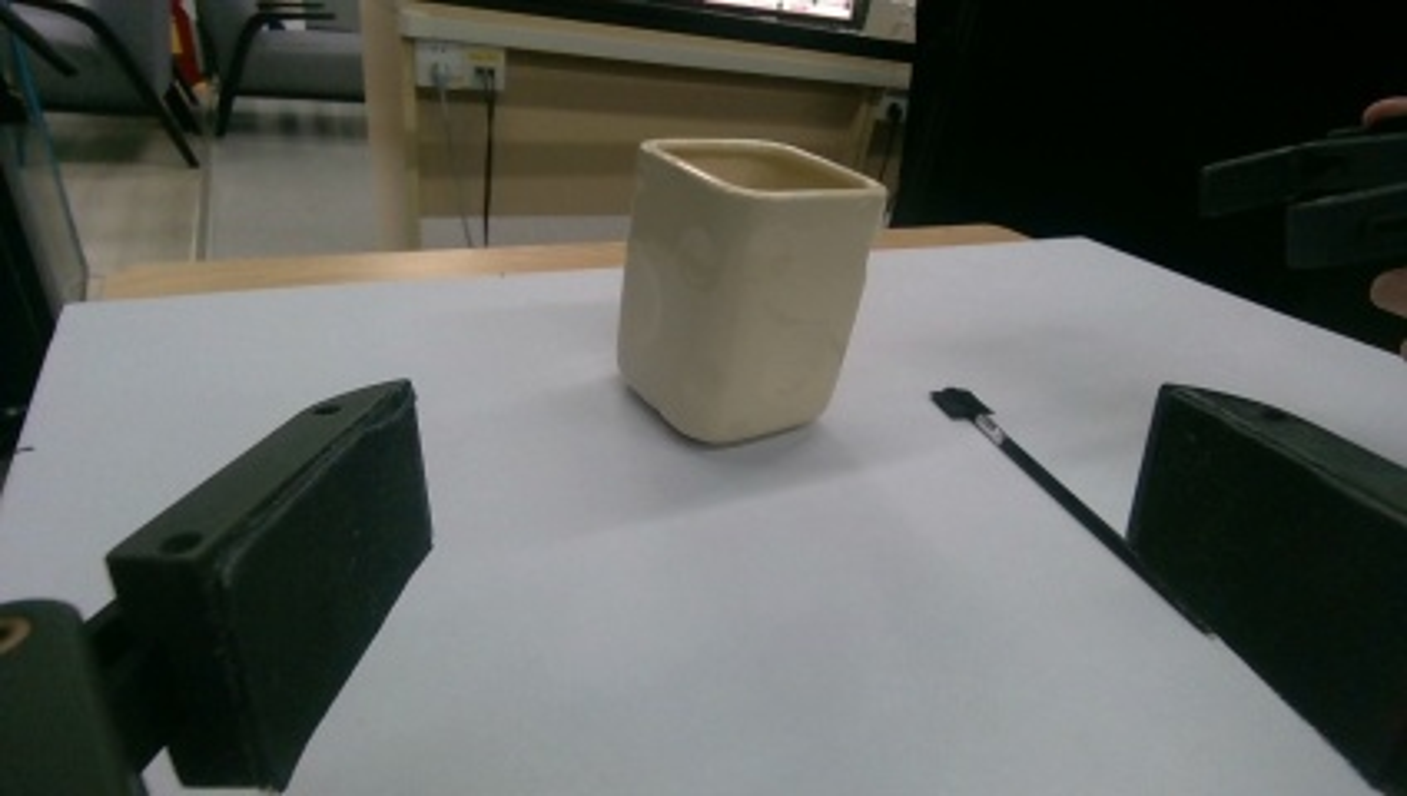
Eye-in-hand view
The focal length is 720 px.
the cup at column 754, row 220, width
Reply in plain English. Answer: The span of the cup at column 754, row 220 from edge to edge is 94mm.
